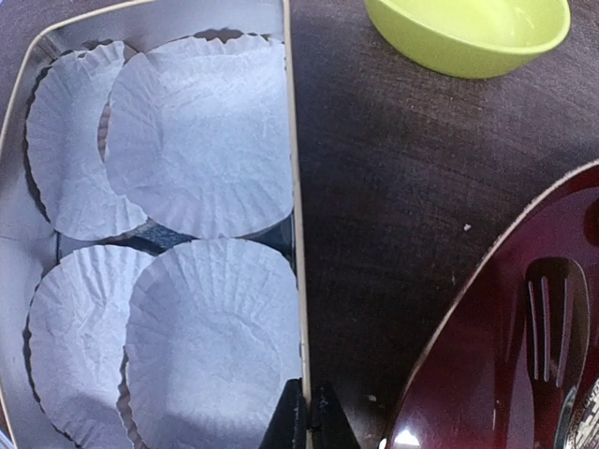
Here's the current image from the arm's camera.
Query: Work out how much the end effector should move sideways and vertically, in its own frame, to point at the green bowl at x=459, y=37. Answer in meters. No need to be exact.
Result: The gripper should go 0.06 meters to the right and 0.11 meters up.
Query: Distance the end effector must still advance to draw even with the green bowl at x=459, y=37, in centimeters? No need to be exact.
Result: 5 centimeters more.
